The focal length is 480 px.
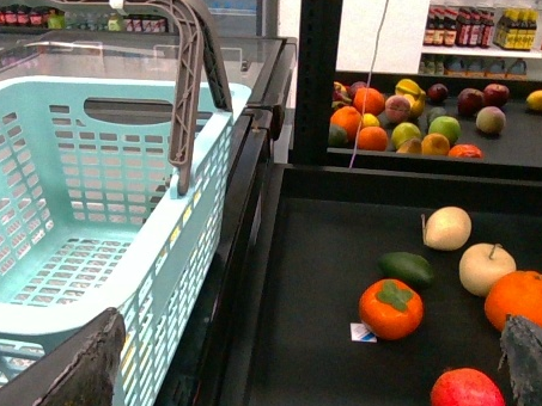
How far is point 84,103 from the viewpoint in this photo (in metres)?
0.536

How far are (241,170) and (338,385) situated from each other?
0.352 meters

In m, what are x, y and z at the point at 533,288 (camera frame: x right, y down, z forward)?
(0.355, 0.116, 0.639)

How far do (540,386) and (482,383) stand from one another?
49.1 cm

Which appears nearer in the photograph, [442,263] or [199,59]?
[199,59]

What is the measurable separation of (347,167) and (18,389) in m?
1.005

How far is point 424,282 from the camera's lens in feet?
2.381

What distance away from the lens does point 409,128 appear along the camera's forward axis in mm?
1239

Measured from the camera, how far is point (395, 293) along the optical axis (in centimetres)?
64.6

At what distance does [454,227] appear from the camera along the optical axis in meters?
0.827

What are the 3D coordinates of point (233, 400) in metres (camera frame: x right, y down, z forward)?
(-0.038, 0.201, 0.475)

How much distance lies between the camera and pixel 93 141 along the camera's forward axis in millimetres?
546

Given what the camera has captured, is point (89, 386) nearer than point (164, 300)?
Yes

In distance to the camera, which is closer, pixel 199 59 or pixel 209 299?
pixel 199 59

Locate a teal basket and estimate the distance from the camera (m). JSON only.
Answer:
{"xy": [43, 197], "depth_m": 0.560}

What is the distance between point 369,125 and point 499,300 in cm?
73.7

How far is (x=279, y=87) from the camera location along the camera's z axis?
1186 mm

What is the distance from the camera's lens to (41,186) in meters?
0.555
